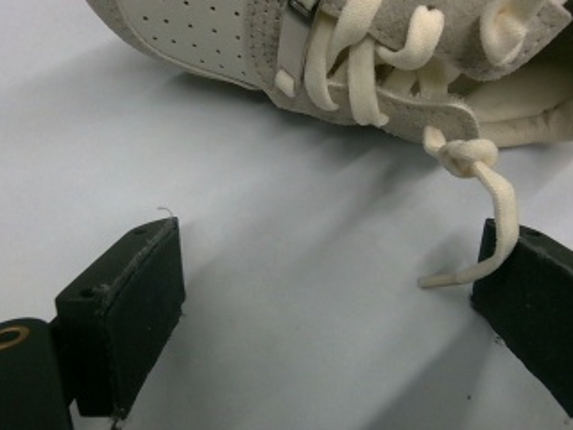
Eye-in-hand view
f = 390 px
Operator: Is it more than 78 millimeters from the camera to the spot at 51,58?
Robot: Yes
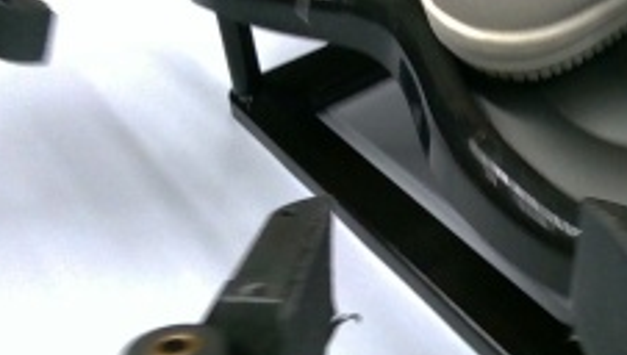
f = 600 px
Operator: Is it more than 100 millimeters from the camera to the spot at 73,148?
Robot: Yes
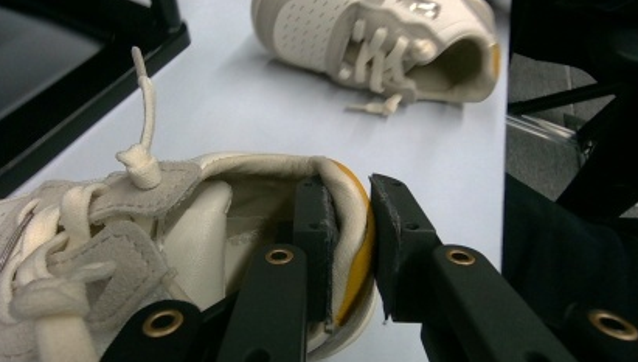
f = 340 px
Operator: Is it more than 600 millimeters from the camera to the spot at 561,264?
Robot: No
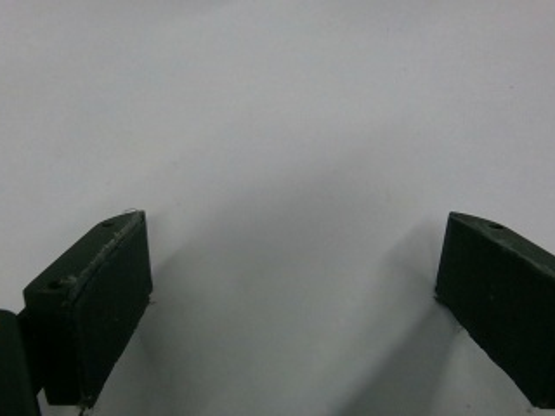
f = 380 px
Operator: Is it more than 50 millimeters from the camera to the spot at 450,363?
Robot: Yes
